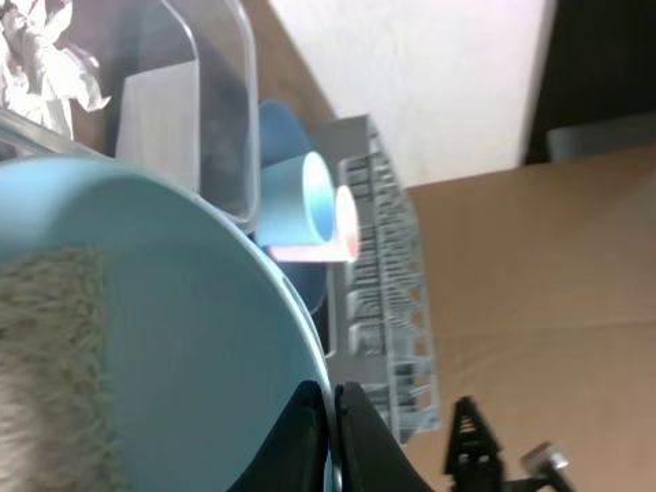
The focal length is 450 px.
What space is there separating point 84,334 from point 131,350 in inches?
0.58

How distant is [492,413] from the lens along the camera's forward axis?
1.047 metres

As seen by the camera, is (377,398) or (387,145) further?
(387,145)

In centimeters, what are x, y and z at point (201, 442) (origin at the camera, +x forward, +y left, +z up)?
(11.8, 3.4, -5.2)

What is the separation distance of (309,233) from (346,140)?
11.06 inches

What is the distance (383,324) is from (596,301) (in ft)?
2.529

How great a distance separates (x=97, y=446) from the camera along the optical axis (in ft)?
0.414

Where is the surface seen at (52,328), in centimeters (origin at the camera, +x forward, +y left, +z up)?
(12.2, 7.7, -2.3)

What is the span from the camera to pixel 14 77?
0.173 meters

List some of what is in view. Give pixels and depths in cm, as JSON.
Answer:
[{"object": "bowl", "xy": [144, 301], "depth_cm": 12.4}]

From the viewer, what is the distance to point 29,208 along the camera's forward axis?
10.7cm

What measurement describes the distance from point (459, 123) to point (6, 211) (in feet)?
2.959

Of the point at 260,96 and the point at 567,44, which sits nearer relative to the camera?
the point at 260,96

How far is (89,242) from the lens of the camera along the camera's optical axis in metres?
0.121

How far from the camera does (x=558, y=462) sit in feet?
1.631

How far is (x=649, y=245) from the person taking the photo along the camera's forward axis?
1031mm

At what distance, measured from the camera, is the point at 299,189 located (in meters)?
0.331

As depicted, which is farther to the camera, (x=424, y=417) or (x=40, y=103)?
(x=424, y=417)
